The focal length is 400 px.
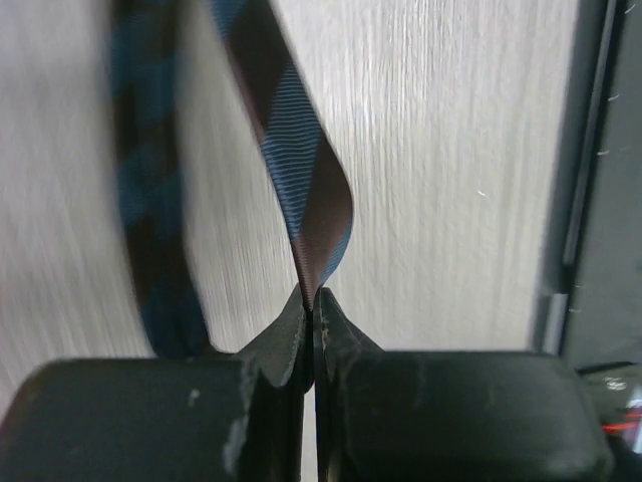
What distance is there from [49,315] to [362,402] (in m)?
0.248

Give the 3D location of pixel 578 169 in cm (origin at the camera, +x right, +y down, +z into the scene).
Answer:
(18.4, -5.3, 28.0)

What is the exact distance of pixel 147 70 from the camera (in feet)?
0.644

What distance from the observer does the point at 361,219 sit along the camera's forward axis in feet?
0.828

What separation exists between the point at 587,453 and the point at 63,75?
0.784 ft

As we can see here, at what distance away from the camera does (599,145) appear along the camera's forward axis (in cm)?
27.7

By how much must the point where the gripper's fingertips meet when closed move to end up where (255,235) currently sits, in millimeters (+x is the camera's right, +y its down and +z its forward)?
(-37, -23, 90)

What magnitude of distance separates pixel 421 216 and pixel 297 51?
5.00 inches

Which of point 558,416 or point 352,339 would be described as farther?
point 352,339

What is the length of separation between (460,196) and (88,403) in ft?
0.858

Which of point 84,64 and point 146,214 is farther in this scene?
point 146,214

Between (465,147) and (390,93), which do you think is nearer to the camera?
(390,93)

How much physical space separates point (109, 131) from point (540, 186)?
275mm

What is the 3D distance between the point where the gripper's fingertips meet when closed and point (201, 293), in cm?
11.9

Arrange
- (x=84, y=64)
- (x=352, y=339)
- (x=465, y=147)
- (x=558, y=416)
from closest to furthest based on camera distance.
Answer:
1. (x=558, y=416)
2. (x=352, y=339)
3. (x=84, y=64)
4. (x=465, y=147)

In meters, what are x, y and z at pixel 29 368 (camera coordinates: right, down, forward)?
(-0.175, 0.075, 0.233)

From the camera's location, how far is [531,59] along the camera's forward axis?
0.802ft

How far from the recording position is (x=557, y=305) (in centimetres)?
31.9

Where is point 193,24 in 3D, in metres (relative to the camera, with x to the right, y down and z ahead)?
(-0.065, -0.110, 0.196)

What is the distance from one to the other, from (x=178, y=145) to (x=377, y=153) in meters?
0.115

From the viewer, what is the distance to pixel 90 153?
204 mm

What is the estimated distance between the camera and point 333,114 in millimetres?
227

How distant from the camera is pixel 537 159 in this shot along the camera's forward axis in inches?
10.57

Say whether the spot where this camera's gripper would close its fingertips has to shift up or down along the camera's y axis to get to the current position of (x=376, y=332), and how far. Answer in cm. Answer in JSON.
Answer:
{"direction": "down", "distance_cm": 4.6}

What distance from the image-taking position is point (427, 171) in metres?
0.252

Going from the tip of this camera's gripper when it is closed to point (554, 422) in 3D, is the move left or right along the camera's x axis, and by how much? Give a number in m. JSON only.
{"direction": "right", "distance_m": 0.022}

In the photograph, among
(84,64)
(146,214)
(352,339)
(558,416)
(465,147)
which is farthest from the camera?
(465,147)
